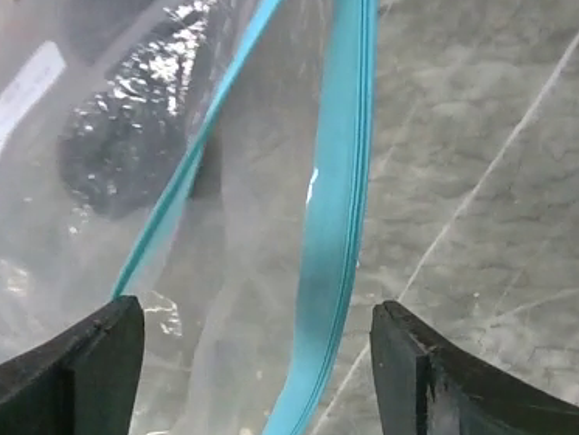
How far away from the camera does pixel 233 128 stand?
0.991ft

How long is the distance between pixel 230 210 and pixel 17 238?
14.7 cm

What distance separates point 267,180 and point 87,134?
0.377 ft

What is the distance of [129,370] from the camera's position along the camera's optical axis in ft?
0.438

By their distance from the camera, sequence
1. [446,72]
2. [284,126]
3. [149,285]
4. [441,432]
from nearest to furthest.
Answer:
1. [441,432]
2. [446,72]
3. [284,126]
4. [149,285]

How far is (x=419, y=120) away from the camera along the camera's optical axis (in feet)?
0.861

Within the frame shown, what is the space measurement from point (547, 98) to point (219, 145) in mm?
150

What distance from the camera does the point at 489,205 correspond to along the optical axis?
0.799 ft

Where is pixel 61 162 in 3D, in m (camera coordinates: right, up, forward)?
(-0.130, 0.031, 0.346)

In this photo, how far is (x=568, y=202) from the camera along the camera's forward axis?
0.754ft

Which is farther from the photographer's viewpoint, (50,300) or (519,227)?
(50,300)

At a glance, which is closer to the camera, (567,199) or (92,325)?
(92,325)

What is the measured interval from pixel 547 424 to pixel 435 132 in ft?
0.655

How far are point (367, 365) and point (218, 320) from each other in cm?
7.9

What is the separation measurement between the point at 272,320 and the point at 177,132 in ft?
0.357

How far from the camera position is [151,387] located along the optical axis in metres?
0.311

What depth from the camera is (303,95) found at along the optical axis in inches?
11.41

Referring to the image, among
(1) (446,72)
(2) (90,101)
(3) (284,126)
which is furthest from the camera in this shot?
(2) (90,101)

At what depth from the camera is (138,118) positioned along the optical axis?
325 mm

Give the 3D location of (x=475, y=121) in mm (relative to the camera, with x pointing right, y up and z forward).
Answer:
(76, 39, 251)

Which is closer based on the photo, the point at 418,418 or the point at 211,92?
the point at 418,418

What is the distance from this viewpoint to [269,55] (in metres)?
0.298

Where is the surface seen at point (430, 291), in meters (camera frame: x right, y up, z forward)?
(0.058, -0.030, 0.250)
